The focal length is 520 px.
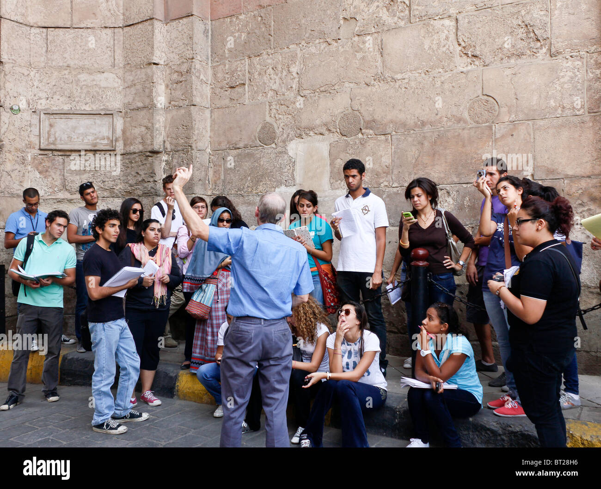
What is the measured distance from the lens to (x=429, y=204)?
4789 mm

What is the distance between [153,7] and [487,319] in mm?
5846

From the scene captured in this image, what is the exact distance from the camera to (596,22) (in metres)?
4.85

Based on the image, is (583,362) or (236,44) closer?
(583,362)

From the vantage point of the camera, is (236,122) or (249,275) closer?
(249,275)

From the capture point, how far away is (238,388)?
129 inches

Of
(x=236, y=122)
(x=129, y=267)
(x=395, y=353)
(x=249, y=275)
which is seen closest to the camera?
(x=249, y=275)

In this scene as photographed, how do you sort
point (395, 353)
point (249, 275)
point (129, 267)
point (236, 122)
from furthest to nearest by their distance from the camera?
1. point (236, 122)
2. point (395, 353)
3. point (129, 267)
4. point (249, 275)

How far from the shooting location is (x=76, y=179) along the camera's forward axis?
727 centimetres

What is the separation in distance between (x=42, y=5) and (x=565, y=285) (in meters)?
7.53

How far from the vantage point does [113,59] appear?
7.34m

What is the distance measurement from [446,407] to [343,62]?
417 centimetres

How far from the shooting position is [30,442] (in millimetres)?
4098

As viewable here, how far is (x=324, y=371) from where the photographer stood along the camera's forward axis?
4250mm

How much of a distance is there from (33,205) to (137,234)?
6.32 ft

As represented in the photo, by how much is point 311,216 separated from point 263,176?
1630 mm

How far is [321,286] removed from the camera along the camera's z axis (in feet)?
17.1

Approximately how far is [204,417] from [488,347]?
272 centimetres

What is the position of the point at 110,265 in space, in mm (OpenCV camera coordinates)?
(-1595, 179, 4402)

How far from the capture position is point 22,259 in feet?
17.1

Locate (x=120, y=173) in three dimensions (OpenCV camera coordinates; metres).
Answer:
(-2.51, -1.00, 7.33)

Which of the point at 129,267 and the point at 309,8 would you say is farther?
the point at 309,8

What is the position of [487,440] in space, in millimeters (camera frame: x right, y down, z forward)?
(1313, 1380, 3688)
